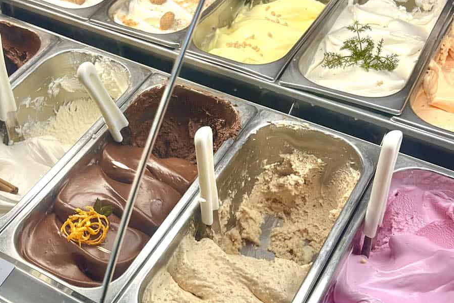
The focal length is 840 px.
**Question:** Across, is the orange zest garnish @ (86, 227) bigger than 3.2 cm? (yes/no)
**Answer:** yes

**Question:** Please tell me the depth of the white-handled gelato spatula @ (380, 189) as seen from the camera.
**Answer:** 83.8 cm

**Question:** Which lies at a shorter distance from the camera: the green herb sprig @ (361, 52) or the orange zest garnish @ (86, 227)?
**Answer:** the orange zest garnish

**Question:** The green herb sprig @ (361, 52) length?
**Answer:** 9.4 cm

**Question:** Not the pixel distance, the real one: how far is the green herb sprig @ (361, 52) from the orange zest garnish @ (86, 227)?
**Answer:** 47.9 cm

